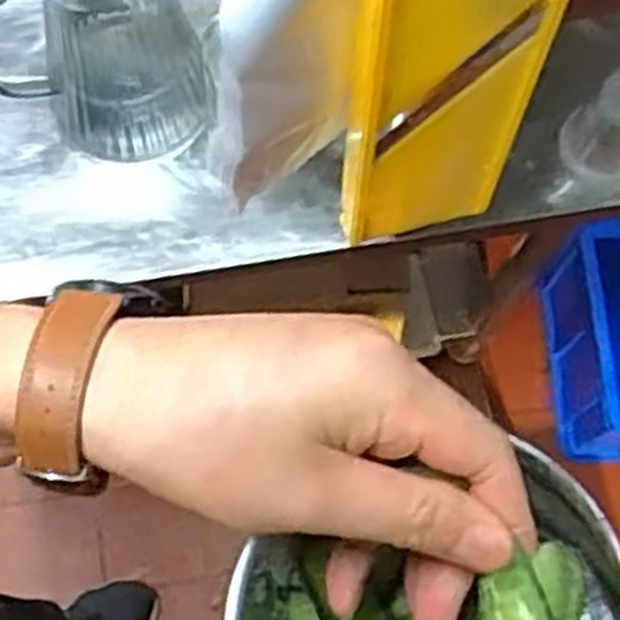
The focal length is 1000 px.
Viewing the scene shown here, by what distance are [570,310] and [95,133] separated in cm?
81.0

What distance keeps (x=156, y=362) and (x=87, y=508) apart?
3.930 feet

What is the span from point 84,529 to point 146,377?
1202 millimetres

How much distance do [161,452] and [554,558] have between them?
12.6 cm

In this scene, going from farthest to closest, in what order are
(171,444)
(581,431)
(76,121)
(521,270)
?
(581,431) > (521,270) > (76,121) > (171,444)

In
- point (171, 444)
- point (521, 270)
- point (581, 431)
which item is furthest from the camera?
point (581, 431)

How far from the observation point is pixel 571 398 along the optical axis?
1375 millimetres

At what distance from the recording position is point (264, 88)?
0.470 meters

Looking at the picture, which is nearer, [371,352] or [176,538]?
[371,352]

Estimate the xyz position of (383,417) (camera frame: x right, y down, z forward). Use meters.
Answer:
(0.022, 0.032, 0.300)

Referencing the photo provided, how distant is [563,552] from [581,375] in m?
1.092

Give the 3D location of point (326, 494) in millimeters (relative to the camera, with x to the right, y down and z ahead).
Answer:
(5, 55, 304)

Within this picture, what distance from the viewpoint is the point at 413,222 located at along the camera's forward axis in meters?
0.682

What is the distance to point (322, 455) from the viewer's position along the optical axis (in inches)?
11.86

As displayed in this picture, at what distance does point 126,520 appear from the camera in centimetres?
144.3

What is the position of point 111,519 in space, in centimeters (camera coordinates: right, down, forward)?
(-28.5, 29.9, 143.9)

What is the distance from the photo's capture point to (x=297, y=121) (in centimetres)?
51.7

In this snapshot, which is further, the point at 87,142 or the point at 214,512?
the point at 87,142

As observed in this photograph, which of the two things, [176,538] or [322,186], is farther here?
[176,538]

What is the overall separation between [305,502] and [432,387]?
0.052 meters

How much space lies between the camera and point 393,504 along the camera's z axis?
12.21 inches

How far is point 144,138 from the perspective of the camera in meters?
0.778

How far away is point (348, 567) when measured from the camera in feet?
1.160
